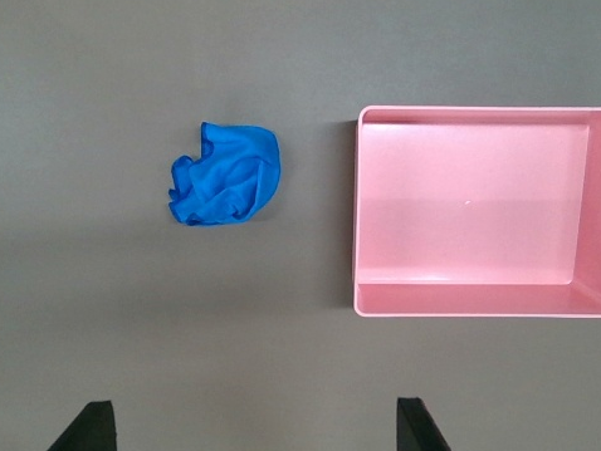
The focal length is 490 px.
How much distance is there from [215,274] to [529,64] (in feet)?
1.618

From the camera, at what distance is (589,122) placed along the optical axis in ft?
2.059

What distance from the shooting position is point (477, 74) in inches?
24.60

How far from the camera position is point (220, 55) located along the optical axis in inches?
24.44

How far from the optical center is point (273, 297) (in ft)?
2.219

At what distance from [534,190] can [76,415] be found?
725 millimetres

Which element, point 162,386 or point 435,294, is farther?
point 162,386

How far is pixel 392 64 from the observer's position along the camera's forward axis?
623 millimetres

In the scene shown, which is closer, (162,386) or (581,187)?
(581,187)

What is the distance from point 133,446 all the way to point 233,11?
63.2cm

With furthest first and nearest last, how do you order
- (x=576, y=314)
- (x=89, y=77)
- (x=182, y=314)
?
(x=182, y=314) → (x=89, y=77) → (x=576, y=314)

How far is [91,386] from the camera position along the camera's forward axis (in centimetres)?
69.9

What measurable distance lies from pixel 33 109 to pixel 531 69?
64.7 centimetres

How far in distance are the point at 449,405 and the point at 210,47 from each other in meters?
0.596

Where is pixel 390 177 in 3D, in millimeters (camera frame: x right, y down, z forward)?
(118, -63, 645)

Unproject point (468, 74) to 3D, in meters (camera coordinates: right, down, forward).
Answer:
(0.213, -0.192, 0.625)

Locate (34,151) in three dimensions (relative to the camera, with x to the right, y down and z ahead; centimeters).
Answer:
(-35.6, -9.9, 64.0)

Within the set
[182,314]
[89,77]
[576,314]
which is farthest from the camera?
[182,314]

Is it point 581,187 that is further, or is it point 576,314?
point 581,187

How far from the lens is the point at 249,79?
0.626m

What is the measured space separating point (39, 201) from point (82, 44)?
21.7 cm

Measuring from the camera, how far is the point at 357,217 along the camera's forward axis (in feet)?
1.882

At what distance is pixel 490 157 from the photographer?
640 mm
